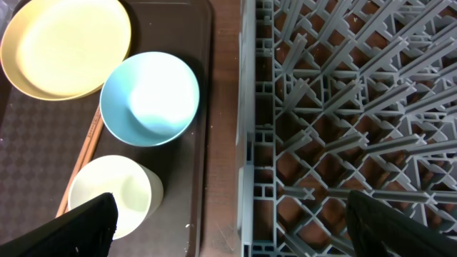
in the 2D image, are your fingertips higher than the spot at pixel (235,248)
Yes.
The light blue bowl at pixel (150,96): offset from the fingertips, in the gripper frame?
Move the gripper 10.6 cm to the left, 2.2 cm down and 23.4 cm forward.
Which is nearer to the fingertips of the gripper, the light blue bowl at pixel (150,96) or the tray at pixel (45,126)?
The closer one is the light blue bowl.
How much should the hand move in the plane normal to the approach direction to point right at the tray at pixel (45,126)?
The sideways and vertical offset from the gripper's axis to the tray at pixel (45,126) is 24.9 cm to the left and 5.7 cm down.
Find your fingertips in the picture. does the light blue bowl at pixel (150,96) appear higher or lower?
The light blue bowl at pixel (150,96) is higher in the picture.
